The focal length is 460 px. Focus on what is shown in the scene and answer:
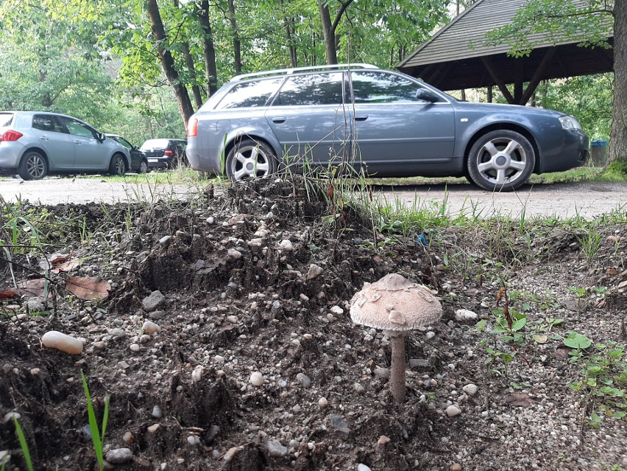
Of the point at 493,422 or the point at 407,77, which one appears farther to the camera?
the point at 407,77

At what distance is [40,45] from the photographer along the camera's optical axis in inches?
947

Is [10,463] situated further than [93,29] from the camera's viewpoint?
No

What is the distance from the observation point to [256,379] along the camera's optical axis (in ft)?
5.91

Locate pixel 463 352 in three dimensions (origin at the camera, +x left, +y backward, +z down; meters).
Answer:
(-0.71, -2.16, 0.55)

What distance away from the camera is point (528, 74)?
14703mm

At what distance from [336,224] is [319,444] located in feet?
4.94

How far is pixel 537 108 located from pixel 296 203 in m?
5.29

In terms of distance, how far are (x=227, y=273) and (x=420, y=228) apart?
1.49 m

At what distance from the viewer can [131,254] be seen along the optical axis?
2.54 meters

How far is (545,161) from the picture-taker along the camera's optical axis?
6645 millimetres

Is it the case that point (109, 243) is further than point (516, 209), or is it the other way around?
point (516, 209)

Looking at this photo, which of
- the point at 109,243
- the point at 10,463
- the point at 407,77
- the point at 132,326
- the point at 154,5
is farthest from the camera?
the point at 154,5

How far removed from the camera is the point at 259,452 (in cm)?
148

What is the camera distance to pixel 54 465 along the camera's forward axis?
1360mm

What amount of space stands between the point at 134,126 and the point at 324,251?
4104 centimetres

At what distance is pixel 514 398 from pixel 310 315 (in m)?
0.94

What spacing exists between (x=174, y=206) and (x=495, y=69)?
14094mm

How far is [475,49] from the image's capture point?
12.1 meters

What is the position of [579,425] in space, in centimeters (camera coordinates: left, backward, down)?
(-100, -171, 71)

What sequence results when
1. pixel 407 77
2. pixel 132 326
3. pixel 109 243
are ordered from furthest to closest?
pixel 407 77
pixel 109 243
pixel 132 326

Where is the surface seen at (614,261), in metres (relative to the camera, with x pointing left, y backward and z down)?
(-1.78, -2.70, 0.15)

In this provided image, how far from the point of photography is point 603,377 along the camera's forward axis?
1.92 m
